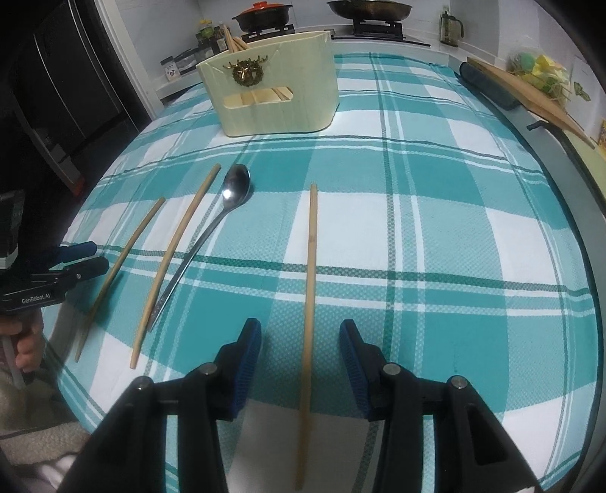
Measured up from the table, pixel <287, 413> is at 0.0 inches.
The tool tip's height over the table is 0.7 inches.
